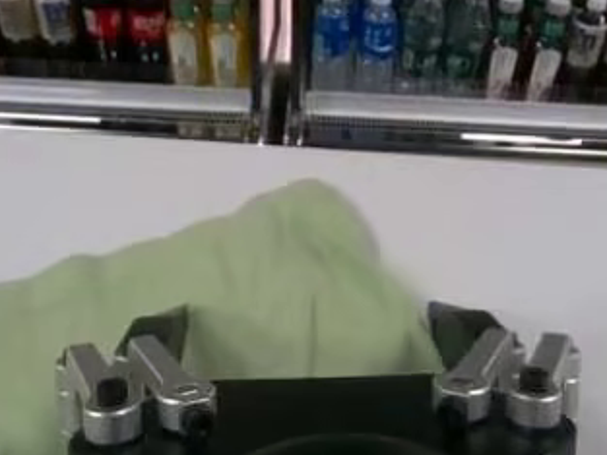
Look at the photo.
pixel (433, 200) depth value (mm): 266
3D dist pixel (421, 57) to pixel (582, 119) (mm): 294
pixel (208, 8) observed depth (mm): 1106
